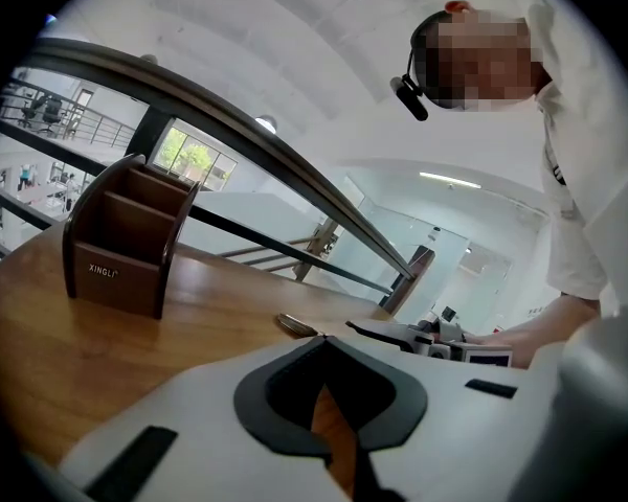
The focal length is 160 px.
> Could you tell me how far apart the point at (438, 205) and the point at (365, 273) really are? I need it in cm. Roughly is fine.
227cm
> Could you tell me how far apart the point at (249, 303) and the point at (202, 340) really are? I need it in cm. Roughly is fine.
11cm
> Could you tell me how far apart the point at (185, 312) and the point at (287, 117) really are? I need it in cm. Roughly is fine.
555cm
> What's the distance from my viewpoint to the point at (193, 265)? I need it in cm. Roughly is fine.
24cm
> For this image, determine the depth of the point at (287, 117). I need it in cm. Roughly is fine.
391cm
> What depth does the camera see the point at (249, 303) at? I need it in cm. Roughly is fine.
25cm
